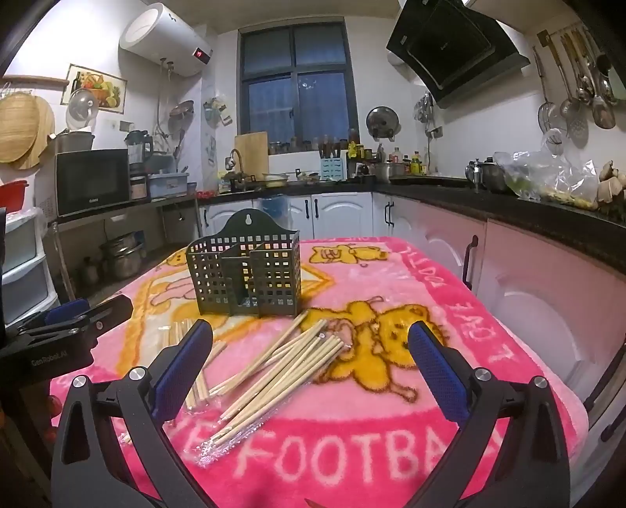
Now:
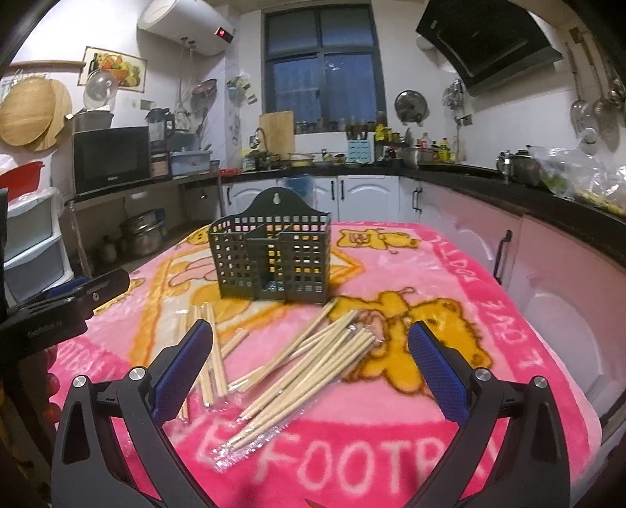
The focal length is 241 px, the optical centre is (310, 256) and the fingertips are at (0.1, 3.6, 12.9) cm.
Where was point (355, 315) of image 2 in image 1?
[324, 325]
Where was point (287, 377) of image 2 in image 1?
[262, 381]
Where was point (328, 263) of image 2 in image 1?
[298, 278]
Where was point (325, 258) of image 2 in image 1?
[294, 273]
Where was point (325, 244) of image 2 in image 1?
[294, 260]
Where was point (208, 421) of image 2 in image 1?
[192, 422]
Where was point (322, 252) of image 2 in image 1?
[291, 268]
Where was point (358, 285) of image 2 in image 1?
[329, 298]
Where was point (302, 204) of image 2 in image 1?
[272, 223]
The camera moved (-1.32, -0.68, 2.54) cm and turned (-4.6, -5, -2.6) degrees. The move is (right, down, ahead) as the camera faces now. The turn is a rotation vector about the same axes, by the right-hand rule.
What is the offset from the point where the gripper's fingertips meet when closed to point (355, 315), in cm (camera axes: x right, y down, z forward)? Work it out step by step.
Match in image 1: (324, 325)
Lens distortion: too large to triangulate
Depth ≈ 30.5 cm
Right of the camera ≈ 5.8 cm
Down from the camera ≈ 7.8 cm
Offset = (right, down, depth) − fingertips = (5.8, 7.8, 30.5) − (0.1, 3.6, 12.9) = (5.7, 4.2, 17.6) cm
If I closed now, would that point be between the fingertips? no
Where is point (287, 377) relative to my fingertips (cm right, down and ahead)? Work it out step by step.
Match in image 1: (262, 381)
Lens distortion: too large to triangulate
Depth ≈ 21.2 cm
Right of the camera ≈ -2.2 cm
Down from the camera ≈ 11.8 cm
Offset = (right, down, depth) − fingertips = (-2.2, 11.8, 21.2) − (0.1, 3.6, 12.9) = (-2.3, 8.2, 8.3) cm
If I closed now, would that point be between the fingertips? no
